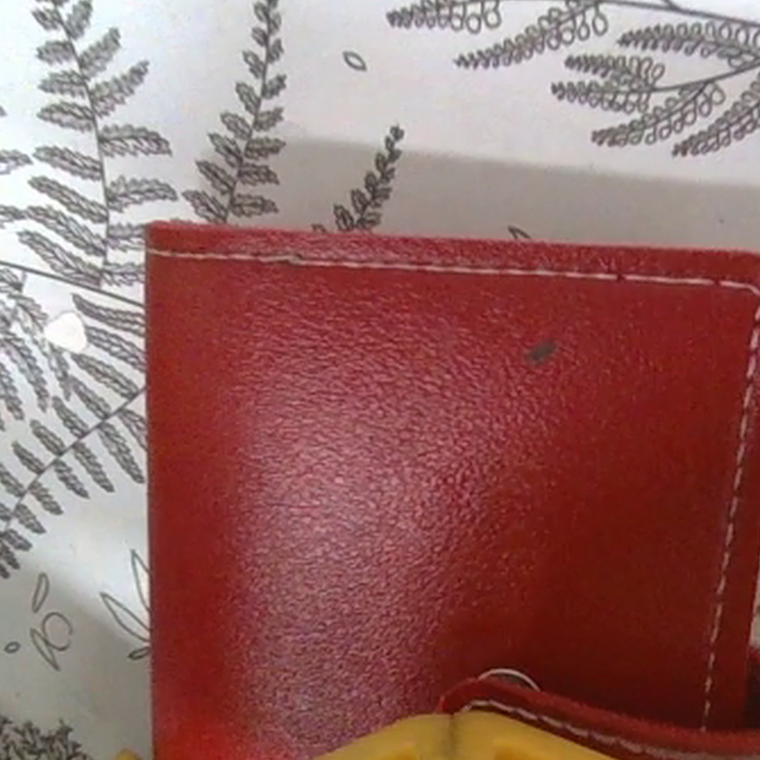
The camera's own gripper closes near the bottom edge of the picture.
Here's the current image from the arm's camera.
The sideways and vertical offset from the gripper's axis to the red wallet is 0.1 centimeters to the right and 2.6 centimeters up.
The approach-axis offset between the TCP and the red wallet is 1.5 centimeters.
